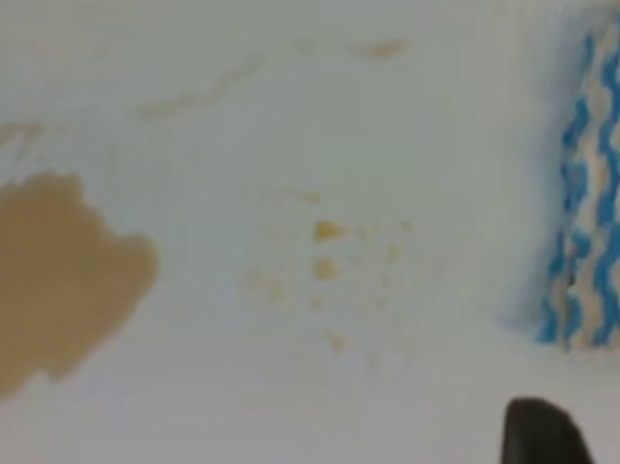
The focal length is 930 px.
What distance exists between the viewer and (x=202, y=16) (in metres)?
0.357

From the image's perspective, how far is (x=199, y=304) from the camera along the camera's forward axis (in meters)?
0.341

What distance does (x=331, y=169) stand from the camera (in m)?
0.332

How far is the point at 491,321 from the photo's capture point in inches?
12.07

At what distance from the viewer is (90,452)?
1.133ft

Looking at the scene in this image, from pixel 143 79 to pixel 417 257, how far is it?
129mm

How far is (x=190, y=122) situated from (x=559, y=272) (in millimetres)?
146

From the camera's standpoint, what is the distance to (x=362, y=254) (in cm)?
32.3

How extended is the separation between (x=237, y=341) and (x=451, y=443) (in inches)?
3.25

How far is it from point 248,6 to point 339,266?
10.6 cm

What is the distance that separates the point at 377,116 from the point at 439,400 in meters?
0.100

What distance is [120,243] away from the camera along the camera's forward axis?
1.162 feet

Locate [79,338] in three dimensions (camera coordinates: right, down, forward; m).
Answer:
(-0.087, 0.040, 0.354)

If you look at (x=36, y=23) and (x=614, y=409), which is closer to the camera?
(x=614, y=409)

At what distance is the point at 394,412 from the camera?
0.314 metres

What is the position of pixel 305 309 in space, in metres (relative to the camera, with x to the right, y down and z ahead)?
(-0.002, 0.027, 0.328)

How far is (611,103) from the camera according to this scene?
0.298 metres

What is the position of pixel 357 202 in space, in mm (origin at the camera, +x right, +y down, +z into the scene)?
(17, -10, 326)

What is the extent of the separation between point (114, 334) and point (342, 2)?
0.488 feet
